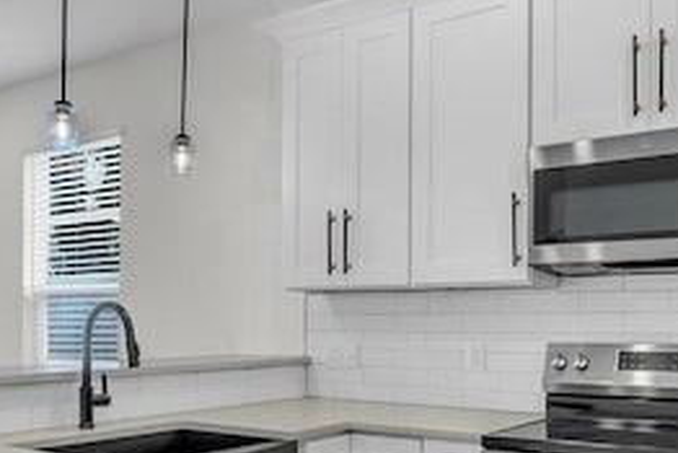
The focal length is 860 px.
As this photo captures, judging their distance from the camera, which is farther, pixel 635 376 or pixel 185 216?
pixel 185 216

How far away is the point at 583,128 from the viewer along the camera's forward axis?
2993mm

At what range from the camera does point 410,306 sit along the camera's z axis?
11.9ft

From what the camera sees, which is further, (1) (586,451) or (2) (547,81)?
(2) (547,81)

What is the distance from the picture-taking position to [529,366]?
10.9ft

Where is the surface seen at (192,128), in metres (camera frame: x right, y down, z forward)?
(-0.76, -0.50, 4.48)

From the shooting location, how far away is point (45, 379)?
8.59 feet

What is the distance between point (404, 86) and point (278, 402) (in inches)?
54.7

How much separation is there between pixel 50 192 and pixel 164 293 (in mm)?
1294

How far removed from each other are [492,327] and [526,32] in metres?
1.10

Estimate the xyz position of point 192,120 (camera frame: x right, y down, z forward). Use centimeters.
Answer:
(-76, -54, 448)

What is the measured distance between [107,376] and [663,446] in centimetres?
174

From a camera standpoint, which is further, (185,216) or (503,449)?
(185,216)

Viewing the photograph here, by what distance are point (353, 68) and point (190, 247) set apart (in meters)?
1.43

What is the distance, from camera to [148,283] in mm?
4614

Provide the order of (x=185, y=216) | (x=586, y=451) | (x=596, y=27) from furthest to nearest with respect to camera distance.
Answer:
(x=185, y=216) > (x=596, y=27) > (x=586, y=451)

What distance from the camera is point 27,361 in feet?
17.1

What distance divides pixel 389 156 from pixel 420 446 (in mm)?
1139

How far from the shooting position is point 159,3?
411cm

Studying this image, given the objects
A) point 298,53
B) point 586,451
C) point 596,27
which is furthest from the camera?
point 298,53

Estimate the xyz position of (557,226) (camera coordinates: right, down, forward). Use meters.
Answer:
(0.72, 0.01, 2.98)

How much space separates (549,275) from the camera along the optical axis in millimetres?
3224

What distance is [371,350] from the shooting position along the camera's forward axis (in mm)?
3723
